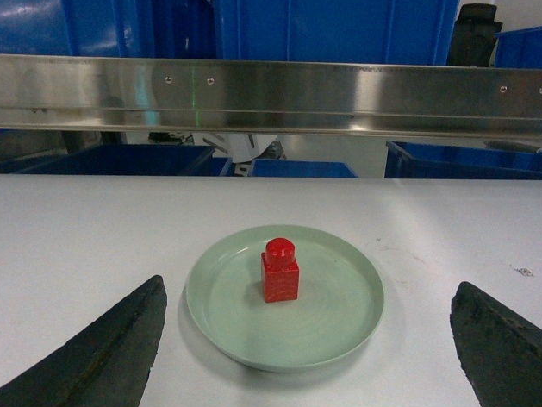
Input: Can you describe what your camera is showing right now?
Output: A small red object stands on a round plate on a white table, between two dark gripper fingers, with a metal rail and blue bins behind.
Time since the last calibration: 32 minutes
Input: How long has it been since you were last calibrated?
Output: 32 minutes
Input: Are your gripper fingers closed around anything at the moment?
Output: No, they're open.
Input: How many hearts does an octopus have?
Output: An octopus has three hearts.
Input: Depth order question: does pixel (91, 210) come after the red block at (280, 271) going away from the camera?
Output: yes
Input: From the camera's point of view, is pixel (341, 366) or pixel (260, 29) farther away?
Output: pixel (260, 29)
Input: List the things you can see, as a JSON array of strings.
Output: ["red block with a rounded top", "pale green plate", "white table", "metal rail", "blue bins", "dark gripper fingers"]
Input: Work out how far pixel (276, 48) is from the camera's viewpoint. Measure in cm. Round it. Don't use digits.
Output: forty-six centimetres
